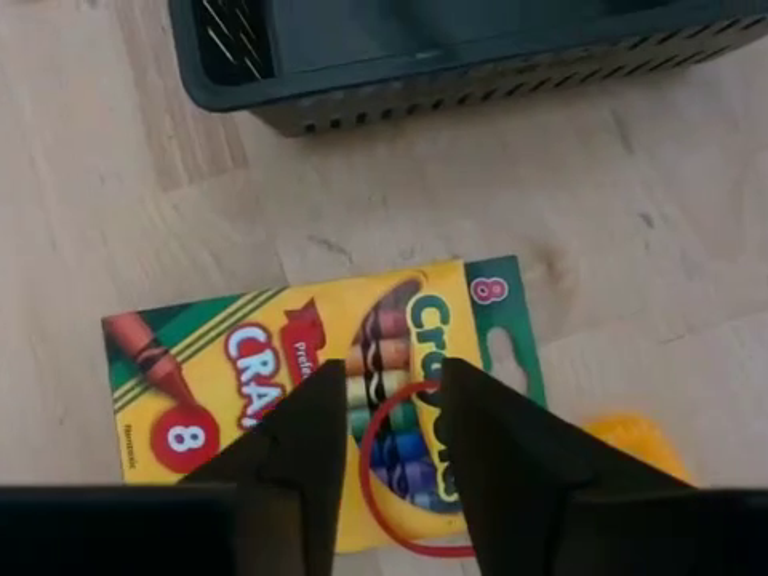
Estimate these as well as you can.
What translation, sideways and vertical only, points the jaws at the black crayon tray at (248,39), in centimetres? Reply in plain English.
The in-plane displacement between the gripper axis and the black crayon tray at (248,39) amounts to 3.6 cm to the left and 7.0 cm up.
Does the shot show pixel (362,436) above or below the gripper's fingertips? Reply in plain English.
Pixel (362,436) appears below the gripper's fingertips in the shot.
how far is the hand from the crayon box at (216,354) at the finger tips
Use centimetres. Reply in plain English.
Distance from the fingertips to the crayon box at (216,354): 5.5 cm.
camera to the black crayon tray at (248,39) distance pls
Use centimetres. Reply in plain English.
The depth of the black crayon tray at (248,39) is 14.0 cm.
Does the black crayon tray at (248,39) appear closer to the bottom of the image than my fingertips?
No.
